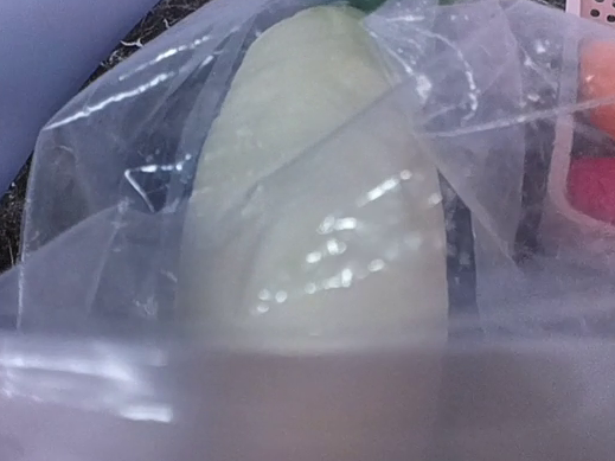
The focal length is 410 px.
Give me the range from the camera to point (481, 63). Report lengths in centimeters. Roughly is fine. 32 cm
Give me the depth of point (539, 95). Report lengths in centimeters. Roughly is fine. 30 cm
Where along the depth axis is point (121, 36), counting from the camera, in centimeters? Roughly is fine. 48 cm
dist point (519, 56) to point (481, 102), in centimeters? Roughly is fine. 7 cm
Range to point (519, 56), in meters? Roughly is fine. 0.31 m
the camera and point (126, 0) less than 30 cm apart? nope
